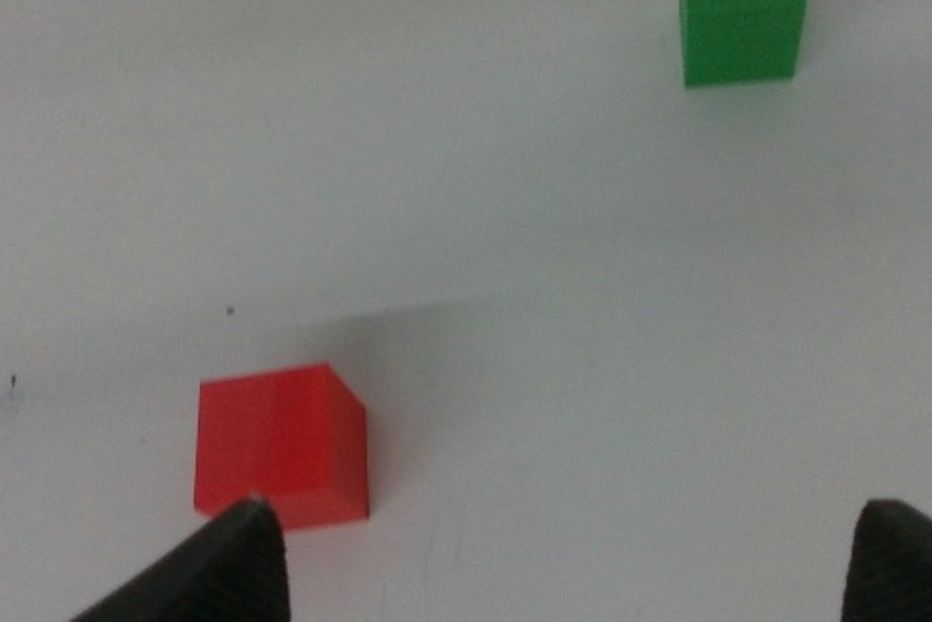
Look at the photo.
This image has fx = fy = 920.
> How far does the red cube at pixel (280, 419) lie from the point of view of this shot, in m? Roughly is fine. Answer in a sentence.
The distance between the lens and the red cube at pixel (280, 419) is 0.34 meters.
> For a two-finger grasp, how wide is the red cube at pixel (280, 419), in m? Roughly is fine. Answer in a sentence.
The width across the red cube at pixel (280, 419) works out to 0.07 meters.
